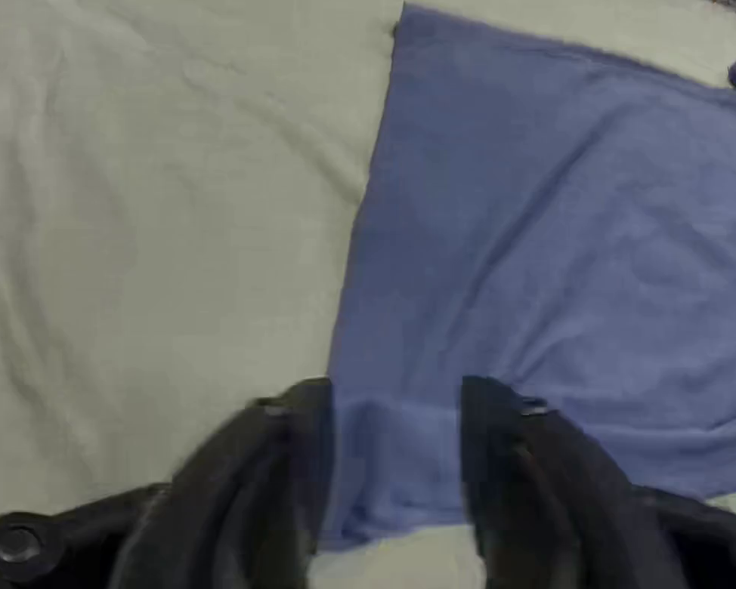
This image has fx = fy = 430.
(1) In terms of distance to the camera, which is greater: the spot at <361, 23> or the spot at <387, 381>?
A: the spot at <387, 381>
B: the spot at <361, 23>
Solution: B: the spot at <361, 23>
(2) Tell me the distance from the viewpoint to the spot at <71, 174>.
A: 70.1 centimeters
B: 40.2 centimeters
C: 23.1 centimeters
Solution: C: 23.1 centimeters
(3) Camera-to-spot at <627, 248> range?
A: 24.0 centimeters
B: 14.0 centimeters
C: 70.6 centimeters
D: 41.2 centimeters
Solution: A: 24.0 centimeters
